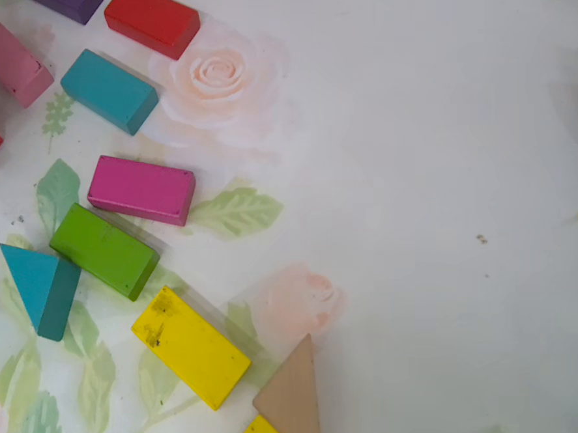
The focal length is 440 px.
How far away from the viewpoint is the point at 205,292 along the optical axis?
0.794 ft

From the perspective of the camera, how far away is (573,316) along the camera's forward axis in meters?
0.251

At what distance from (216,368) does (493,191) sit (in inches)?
6.75

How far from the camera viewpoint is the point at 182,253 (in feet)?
0.815

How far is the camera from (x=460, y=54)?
29.7 cm

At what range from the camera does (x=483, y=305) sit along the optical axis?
0.250 meters

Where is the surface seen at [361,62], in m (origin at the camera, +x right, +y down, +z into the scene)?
(0.040, -0.087, 0.294)

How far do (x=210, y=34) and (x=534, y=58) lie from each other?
0.617 ft

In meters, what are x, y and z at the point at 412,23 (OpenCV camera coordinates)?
(0.070, -0.110, 0.304)

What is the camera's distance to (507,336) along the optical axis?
24.6 centimetres

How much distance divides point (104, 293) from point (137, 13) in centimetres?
17.7

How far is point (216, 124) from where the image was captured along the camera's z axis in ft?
0.907

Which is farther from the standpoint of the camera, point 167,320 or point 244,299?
point 244,299

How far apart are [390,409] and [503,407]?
0.050 m

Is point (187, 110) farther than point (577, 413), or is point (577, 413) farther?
point (187, 110)

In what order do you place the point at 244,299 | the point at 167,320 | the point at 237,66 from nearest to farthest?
the point at 167,320
the point at 244,299
the point at 237,66

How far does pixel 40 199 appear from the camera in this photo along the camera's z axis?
25.3 centimetres
